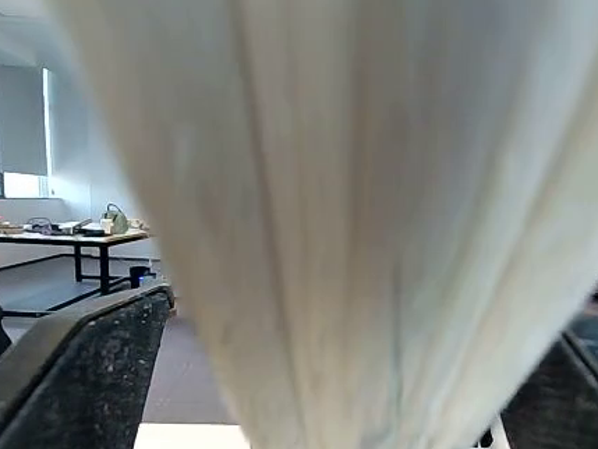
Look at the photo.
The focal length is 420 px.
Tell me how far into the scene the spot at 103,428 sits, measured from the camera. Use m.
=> I'd estimate 0.064 metres.
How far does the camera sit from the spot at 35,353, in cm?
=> It's about 6.3 centimetres away.
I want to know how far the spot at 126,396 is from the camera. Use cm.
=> That's 7.2 centimetres.
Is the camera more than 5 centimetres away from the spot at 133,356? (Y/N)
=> Y
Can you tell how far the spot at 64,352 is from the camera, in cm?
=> Close to 6.2 centimetres.
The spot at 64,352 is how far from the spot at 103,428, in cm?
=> Close to 1.4 centimetres.
